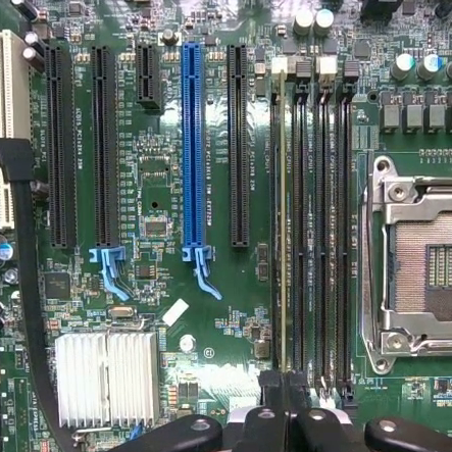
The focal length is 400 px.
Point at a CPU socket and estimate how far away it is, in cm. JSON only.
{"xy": [440, 255], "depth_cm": 19.1}
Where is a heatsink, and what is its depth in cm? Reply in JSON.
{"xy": [107, 371], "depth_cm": 18.6}
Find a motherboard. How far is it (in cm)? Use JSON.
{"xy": [274, 184], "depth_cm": 18.9}
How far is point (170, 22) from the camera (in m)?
0.19
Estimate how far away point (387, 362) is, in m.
0.19
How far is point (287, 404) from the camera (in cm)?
12.4
